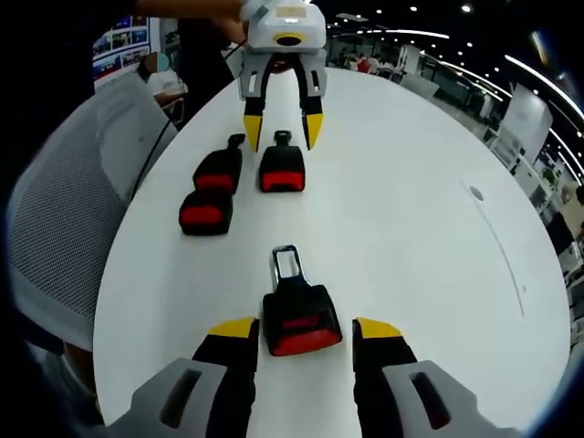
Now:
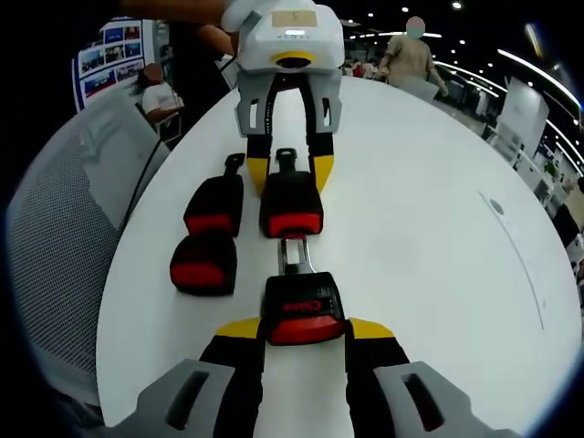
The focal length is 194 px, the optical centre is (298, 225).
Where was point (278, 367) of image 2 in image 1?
[259, 294]
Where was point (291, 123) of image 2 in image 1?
[288, 110]
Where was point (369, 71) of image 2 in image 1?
[374, 66]
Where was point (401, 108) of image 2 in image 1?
[397, 102]
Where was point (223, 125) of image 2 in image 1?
[226, 109]
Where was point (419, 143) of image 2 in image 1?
[406, 133]
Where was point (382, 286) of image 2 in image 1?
[352, 237]
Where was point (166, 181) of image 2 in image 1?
[175, 154]
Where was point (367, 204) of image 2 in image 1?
[346, 176]
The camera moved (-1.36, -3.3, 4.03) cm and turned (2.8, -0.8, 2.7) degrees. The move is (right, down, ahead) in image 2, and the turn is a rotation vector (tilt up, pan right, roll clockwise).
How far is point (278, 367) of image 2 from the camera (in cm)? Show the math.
In image 1: (259, 294)
Lens distortion: too large to triangulate
Depth by eye ≈ 10.8 cm
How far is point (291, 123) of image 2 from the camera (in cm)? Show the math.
In image 1: (288, 110)
Lens distortion: too large to triangulate
Depth by eye ≈ 36.6 cm
